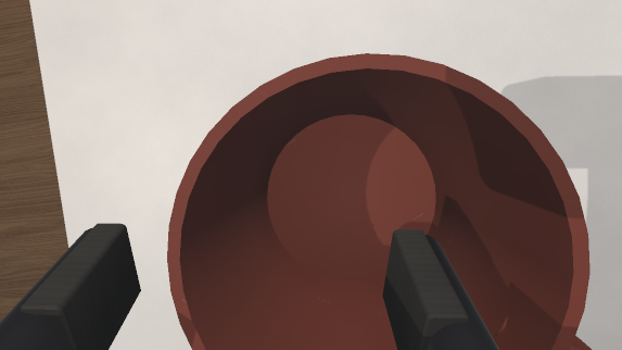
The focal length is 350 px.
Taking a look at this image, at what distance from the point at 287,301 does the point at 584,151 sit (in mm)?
151

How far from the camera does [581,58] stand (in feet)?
0.543

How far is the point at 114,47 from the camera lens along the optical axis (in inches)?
7.12

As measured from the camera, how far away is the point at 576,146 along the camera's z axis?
0.168 metres

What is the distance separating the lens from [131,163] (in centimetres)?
18.5

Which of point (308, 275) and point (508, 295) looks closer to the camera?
point (508, 295)

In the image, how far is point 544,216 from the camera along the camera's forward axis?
0.080 metres

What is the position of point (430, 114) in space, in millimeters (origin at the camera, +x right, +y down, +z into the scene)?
(35, -18, 107)

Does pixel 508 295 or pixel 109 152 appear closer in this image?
pixel 508 295

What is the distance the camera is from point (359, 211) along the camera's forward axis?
174mm

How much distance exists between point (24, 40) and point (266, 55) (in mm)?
1159

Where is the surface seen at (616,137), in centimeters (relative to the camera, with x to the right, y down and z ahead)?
(13.8, -1.7, 16.7)

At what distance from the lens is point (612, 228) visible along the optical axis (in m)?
0.170

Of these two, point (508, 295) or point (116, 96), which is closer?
point (508, 295)

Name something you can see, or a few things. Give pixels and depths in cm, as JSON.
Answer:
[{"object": "mug", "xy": [342, 204], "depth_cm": 17.4}]

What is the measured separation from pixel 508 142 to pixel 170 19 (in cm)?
16.7

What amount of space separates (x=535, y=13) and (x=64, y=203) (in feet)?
0.836

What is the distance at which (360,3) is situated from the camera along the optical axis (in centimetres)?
17.0
